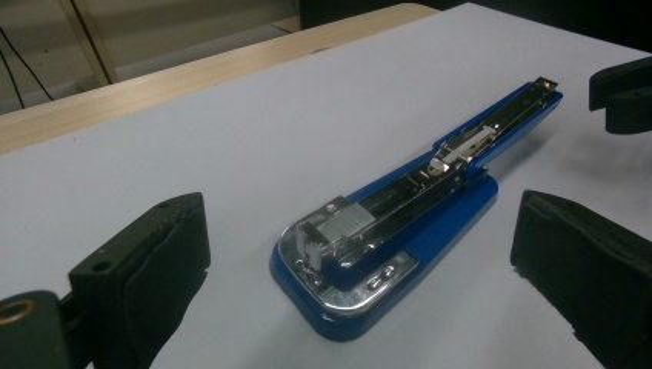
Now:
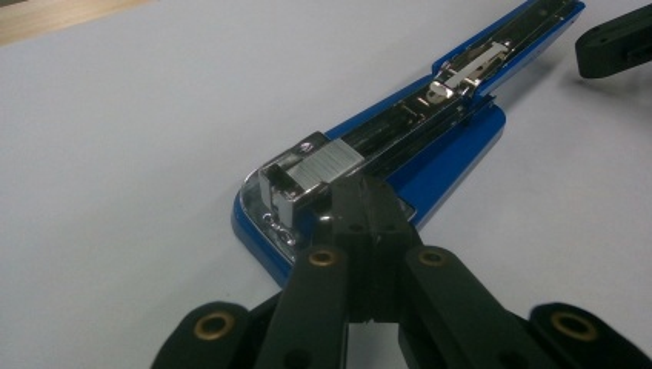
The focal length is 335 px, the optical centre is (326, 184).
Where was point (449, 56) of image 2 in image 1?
[447, 137]
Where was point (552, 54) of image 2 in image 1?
[544, 129]
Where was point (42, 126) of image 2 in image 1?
[125, 185]
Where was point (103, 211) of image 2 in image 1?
hidden
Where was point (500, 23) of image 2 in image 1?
[491, 110]
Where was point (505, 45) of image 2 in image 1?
[494, 128]
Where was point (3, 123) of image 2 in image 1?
[98, 183]
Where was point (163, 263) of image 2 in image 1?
[215, 297]
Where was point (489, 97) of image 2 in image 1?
[482, 170]
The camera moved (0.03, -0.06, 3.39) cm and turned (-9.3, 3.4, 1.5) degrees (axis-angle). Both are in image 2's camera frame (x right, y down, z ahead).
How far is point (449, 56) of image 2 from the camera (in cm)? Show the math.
In image 1: (447, 137)
Lens distortion: small
Without the rotation = (447, 137) rotated by (9.3, -3.4, -1.5) degrees = (427, 78)
Disparity in x = 427 - 449 = -22 px
Pixels from centre = 427 - 326 = 101 px
Depth = (focal length · move right - pixels from centre · move ahead) / disparity = (335 · 0.03 - 101 · 3.39) / (-22) = (10.05 - 342.39) / (-22) = -332.34 / (-22) = 15.1 cm
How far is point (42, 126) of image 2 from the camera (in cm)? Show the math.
In image 1: (125, 185)
Lens distortion: small
Without the rotation = (125, 185) rotated by (9.3, -3.4, -1.5) degrees = (94, 135)
Disparity in x = 94 - 42 = 52 px
Pixels from centre = 94 - 326 = -232 px
Depth = (focal length · move right - pixels from centre · move ahead) / disparity = (335 · 0.03 - (-232) · 3.39) / 52 = (10.05 - (-786.48)) / 52 = 796.53 / 52 = 15.3 cm
